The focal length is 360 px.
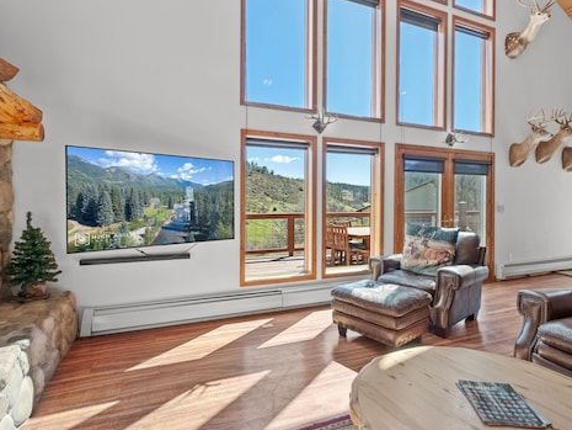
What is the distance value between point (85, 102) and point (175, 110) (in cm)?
81

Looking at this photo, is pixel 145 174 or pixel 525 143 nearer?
pixel 145 174

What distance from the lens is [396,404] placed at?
1429mm

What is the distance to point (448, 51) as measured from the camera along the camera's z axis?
530cm

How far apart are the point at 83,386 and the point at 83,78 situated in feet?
8.88

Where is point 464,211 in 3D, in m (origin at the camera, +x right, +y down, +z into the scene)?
(2.84, -0.06, 5.60)

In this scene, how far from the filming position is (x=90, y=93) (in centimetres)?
358

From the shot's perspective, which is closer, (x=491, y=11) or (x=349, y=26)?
(x=349, y=26)

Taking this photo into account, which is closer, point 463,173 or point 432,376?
point 432,376

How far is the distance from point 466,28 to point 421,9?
99 centimetres

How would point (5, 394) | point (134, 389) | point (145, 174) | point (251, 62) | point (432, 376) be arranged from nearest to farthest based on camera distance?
point (432, 376) → point (5, 394) → point (134, 389) → point (145, 174) → point (251, 62)

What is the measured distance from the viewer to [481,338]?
11.0 feet

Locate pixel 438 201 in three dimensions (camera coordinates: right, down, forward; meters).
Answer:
(2.34, -0.21, 5.41)

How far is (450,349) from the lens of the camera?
1.96 meters

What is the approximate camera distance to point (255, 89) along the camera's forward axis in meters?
4.30

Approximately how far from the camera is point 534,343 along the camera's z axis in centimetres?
246

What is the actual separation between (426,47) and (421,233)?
3104 mm

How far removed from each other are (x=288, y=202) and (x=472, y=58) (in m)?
3.93

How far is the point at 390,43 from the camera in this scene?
489 centimetres

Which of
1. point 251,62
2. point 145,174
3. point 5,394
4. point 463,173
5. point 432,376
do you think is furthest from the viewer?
point 463,173

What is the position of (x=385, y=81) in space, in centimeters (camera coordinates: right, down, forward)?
(138, -183, 488)

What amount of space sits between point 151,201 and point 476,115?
5.09 m

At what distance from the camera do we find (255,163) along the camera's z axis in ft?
14.3
